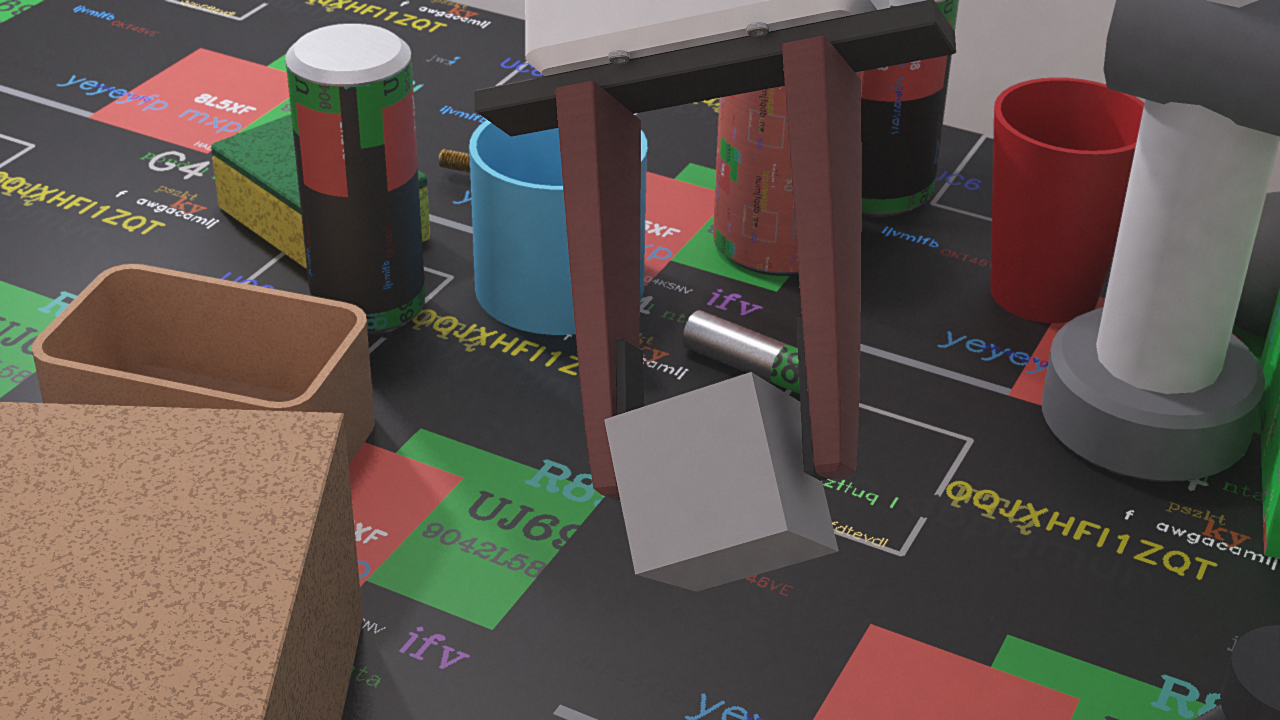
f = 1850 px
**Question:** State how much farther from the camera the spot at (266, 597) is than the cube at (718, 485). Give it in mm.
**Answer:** 173 millimetres.

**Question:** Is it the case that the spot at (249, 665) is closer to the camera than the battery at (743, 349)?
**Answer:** Yes.

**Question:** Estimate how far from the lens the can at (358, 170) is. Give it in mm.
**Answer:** 790 millimetres.

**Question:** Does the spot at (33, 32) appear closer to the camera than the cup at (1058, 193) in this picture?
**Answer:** No.

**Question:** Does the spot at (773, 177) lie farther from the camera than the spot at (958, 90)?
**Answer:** No.

